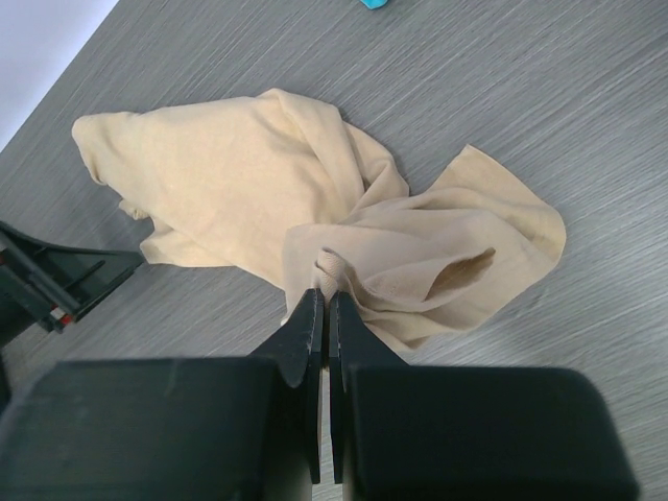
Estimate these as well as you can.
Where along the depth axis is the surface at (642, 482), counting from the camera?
27.3 centimeters or so.
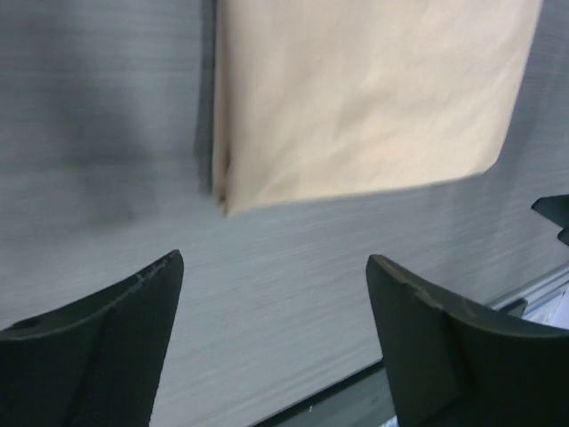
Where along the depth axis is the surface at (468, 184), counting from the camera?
31.7 centimeters or so.
